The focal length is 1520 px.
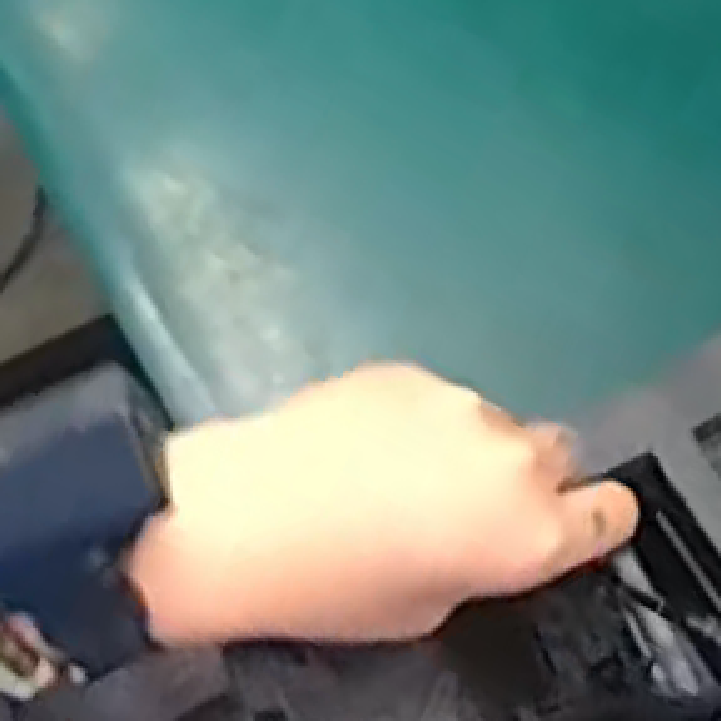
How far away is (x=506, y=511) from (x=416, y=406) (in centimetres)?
3.7

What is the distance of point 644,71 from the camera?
0.684 metres

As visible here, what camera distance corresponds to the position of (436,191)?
0.696 m

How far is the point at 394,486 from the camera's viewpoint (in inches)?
16.31

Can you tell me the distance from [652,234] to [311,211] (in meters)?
0.153

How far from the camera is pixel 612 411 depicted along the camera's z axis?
54.0 centimetres

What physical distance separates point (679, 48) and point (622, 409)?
0.218 meters

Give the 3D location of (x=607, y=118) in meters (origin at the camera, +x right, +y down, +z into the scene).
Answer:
(0.112, -0.110, 0.688)

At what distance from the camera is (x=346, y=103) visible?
70.4cm

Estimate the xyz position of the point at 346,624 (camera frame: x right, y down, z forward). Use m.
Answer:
(-0.004, 0.070, 0.418)

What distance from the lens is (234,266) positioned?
63.9 centimetres

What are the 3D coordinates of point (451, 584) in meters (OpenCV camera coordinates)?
(0.024, 0.060, 0.420)

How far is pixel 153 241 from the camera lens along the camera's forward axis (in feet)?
2.083

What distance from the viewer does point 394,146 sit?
70.0cm

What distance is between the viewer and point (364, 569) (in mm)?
414

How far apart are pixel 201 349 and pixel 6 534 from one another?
259mm
